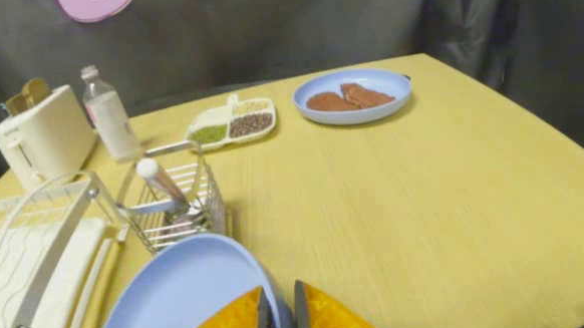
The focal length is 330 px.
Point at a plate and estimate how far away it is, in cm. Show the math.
Pixel: (383, 81)
Edge pixels: (294, 101), (410, 92)
Size in the image = sqrt((410 - 294)**2 + (101 - 92)**2) = 116 px
True size ~ 19.8 cm
Distance = focal length * true size / size in the image = 330 * 19.8 / 116 = 56.3 cm
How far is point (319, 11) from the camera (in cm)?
71.2
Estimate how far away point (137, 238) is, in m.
0.358
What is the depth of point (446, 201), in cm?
30.9
